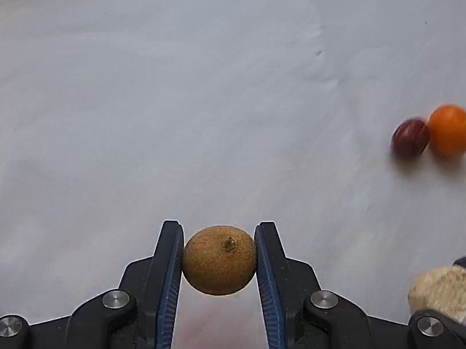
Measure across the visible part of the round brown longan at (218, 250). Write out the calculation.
Physical size ≈ 2.3 cm
Endpoints: (218, 225), (218, 296)
Apparent size = 296 - 225 = 71 px
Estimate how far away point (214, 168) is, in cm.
17.6
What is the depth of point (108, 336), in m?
0.068
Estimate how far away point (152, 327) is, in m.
0.073
